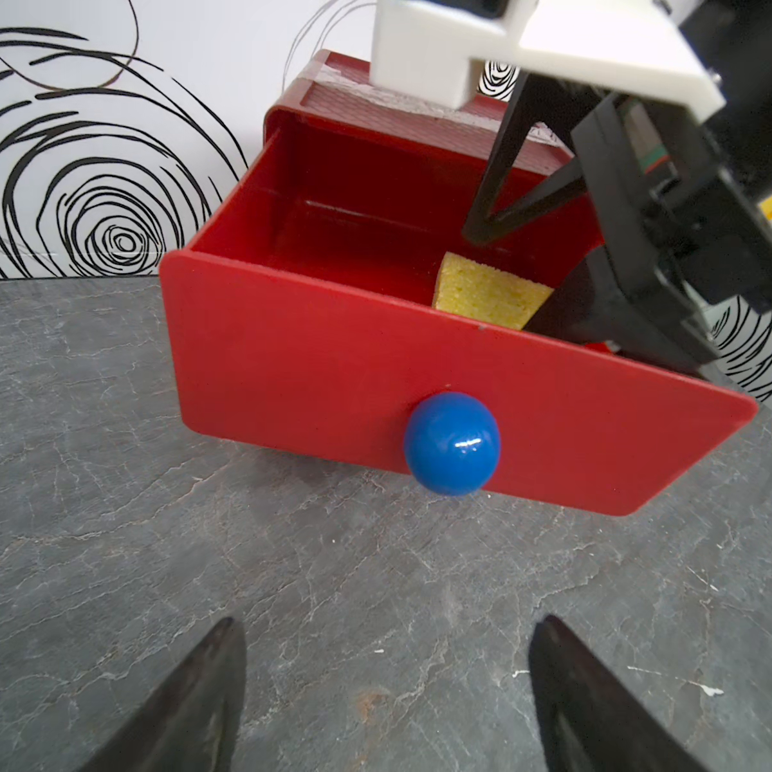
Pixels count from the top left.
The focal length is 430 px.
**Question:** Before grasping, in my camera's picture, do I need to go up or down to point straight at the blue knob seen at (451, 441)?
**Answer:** Up, as the camera sees it.

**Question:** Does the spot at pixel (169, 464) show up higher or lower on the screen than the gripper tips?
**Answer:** The spot at pixel (169, 464) is higher in the picture.

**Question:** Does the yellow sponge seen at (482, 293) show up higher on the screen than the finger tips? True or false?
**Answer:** True.

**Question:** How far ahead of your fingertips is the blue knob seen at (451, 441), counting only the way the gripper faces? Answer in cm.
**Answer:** 4.6 cm along the approach axis.

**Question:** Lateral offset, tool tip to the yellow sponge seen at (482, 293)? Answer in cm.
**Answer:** 5.2 cm right or so.

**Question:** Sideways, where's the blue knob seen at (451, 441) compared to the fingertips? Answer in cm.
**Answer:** Estimate: 2.0 cm right.

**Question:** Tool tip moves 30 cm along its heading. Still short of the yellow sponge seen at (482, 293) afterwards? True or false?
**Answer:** False.

